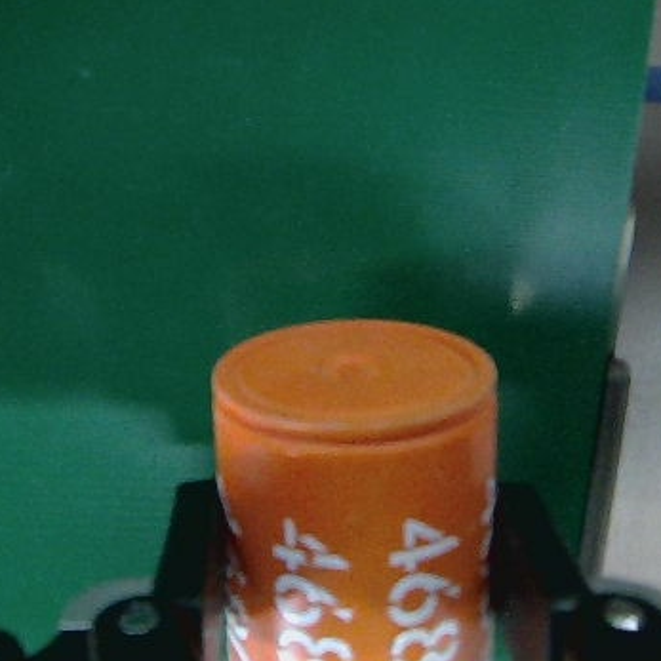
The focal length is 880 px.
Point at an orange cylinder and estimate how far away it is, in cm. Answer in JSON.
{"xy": [353, 423], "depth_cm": 13.2}
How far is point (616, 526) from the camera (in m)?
0.27
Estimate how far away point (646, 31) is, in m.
0.17
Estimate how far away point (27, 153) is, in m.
0.17
